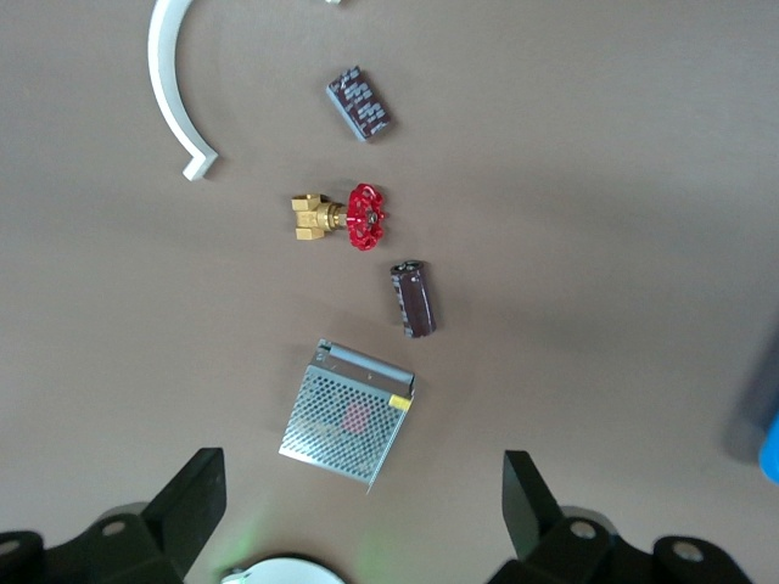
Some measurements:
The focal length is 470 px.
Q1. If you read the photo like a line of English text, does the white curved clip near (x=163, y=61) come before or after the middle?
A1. before

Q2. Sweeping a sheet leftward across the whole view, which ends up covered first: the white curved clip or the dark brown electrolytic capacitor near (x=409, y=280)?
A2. the dark brown electrolytic capacitor

